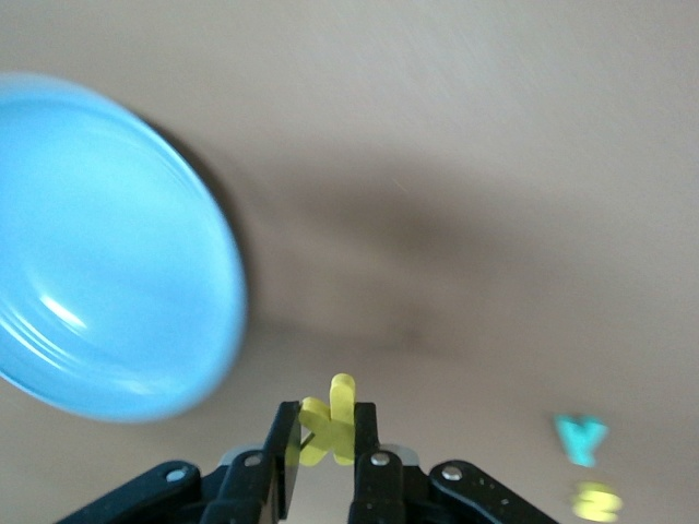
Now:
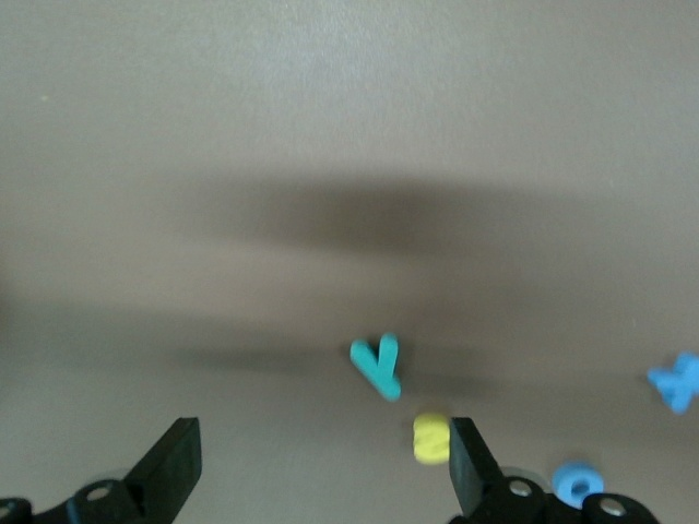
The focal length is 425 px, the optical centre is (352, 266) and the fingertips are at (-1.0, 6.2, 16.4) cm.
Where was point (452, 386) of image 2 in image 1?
[628, 467]
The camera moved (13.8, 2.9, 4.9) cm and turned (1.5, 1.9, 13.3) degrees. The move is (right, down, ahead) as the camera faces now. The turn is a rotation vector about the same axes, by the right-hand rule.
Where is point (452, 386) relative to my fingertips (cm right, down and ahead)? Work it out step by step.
Match in image 1: (628, 467)
Lens distortion: small
Without the rotation = (628, 467) rotated by (-1.5, -1.9, -13.3) degrees = (651, 409)
Parallax in x = 651 − 452 = 199 px
Pixels from centre = 651 − 352 = 299 px
Depth = (focal length × move right − pixels from centre × move ahead) ÷ parallax = (425 × 13.8 − 299 × 4.9) ÷ 199 = (5865 − 1465.1) ÷ 199 = 4399.9 ÷ 199 = 22.1 cm
Right of the camera = (x − centre x) × depth ÷ focal length = (452 − 352) × 22.1 ÷ 425 = 5.2 cm
Down from the camera = (y − centre y) × depth ÷ focal length = (386 − 266) × 22.1 ÷ 425 = 6.2 cm
From the fingertips = (right, down, depth) − fingertips = (5.2, 6.2, 22.1) − (-1.0, 6.2, 16.4) = (6.2, 0.0, 5.7) cm
Between the fingers? no
